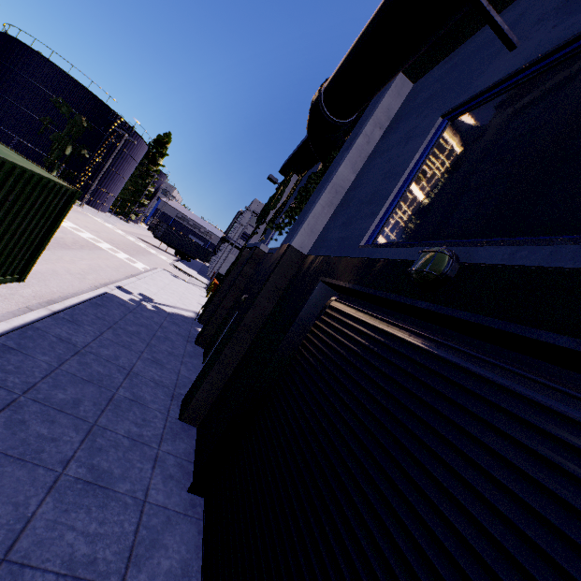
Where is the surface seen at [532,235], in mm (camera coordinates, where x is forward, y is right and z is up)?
(2429, 1965, 448)

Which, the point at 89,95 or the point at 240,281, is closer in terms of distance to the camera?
the point at 240,281

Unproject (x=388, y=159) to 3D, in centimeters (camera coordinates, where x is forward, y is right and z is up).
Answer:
(599, 196, 261)

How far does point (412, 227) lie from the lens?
407 cm

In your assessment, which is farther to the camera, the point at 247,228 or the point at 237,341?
the point at 247,228

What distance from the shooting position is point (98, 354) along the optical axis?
25.3ft

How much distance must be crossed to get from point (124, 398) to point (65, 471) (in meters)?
2.40

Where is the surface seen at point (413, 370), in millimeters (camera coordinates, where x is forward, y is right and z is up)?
(2897, 1188, -771)

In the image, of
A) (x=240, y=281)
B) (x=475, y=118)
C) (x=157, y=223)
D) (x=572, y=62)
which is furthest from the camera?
(x=157, y=223)

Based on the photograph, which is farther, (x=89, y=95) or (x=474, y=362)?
(x=89, y=95)

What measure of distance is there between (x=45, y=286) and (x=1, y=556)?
940 centimetres

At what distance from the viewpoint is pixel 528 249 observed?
224cm

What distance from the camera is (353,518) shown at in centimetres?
256

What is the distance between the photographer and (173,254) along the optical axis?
4964 centimetres

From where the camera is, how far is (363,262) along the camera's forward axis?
445cm

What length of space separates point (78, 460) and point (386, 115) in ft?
30.6

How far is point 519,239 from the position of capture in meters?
2.35

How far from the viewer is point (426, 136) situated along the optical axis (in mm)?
5028

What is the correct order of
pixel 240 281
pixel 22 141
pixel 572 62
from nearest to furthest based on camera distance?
1. pixel 572 62
2. pixel 240 281
3. pixel 22 141

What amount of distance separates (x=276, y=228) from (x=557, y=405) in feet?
23.1

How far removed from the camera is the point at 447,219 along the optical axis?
350 cm

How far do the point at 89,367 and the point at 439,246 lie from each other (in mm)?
7638

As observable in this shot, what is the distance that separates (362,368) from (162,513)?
3900mm
